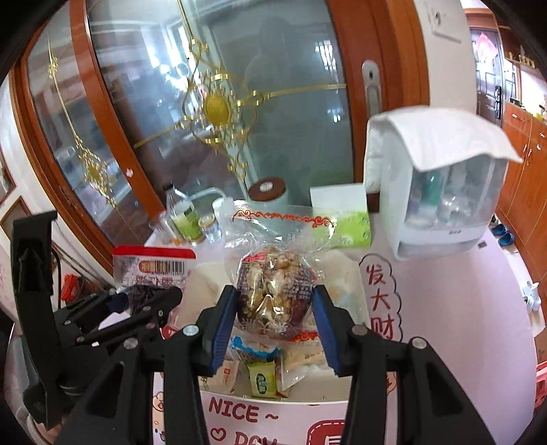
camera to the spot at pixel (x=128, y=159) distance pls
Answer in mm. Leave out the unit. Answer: 487
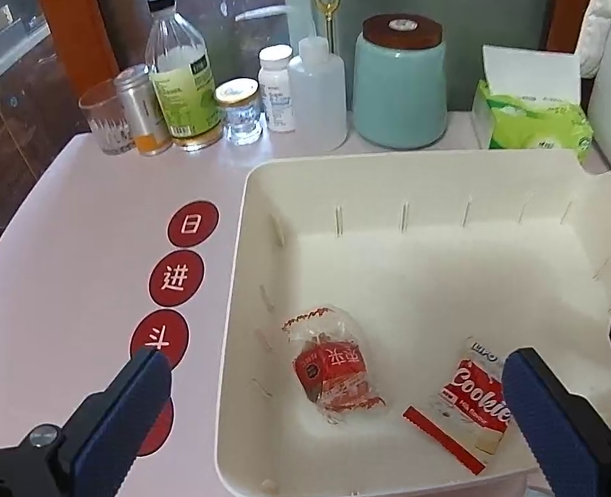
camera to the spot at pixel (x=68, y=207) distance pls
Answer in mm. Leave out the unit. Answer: 445
